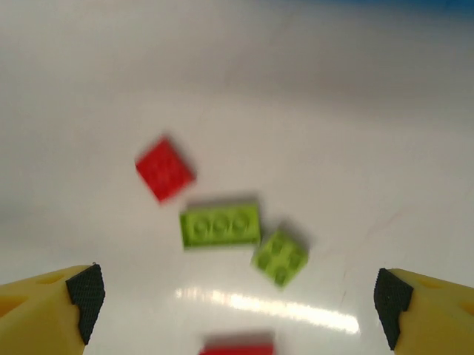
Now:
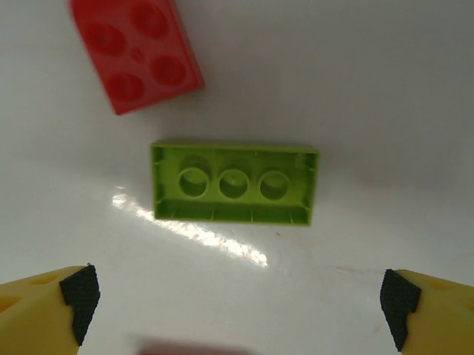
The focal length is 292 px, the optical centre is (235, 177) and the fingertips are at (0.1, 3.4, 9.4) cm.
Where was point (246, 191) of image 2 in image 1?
[225, 231]
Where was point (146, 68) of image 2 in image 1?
[167, 181]
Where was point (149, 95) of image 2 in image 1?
[171, 192]
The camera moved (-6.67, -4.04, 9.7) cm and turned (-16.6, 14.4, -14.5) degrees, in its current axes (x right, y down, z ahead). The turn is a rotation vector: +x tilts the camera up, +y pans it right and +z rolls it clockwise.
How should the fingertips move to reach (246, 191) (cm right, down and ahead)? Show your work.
Match in image 1: (225, 231)
Lens distortion: small
With the camera's turn undone = (225, 231) rotated by (16.6, -14.4, 14.5) degrees = (147, 133)
Shift in x = 147 - 246 = -99 px
Pixels from centre = 147 - 235 = -88 px
Depth = (focal length * move right - pixels from centre * move ahead) / shift = (292 * (-6.67) - (-88) * 9.7) / (-99) = (-1947.64 - (-853.6)) / (-99) = -1094.04 / (-99) = 11.1 cm
Right of the camera = (x - centre x) * depth / focal length = (246 - 235) * 11.1 / 292 = 0.4 cm
Down from the camera = (y - centre y) * depth / focal length = (191 - 177) * 11.1 / 292 = 0.5 cm
Offset = (right, down, depth) - fingertips = (0.4, 0.5, 11.1) - (0.1, 3.4, 9.4) = (0.3, -2.9, 1.7) cm
Between the fingers? no
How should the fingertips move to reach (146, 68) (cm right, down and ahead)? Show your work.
Match in image 1: (167, 181)
Lens distortion: small
With the camera's turn undone = (167, 181) rotated by (16.6, -14.4, 14.5) degrees = (90, 60)
Shift in x = 90 - 146 = -56 px
Pixels from centre = 90 - 235 = -145 px
Depth = (focal length * move right - pixels from centre * move ahead) / shift = (292 * (-6.67) - (-145) * 9.7) / (-56) = (-1947.64 - (-1406.5)) / (-56) = -541.14 / (-56) = 9.7 cm
Right of the camera = (x - centre x) * depth / focal length = (146 - 235) * 9.7 / 292 = -3.0 cm
Down from the camera = (y - centre y) * depth / focal length = (68 - 177) * 9.7 / 292 = -3.6 cm
Offset = (right, down, depth) - fingertips = (-3.0, -3.6, 9.7) - (0.1, 3.4, 9.4) = (-3.1, -7.0, 0.3) cm
Between the fingers? no
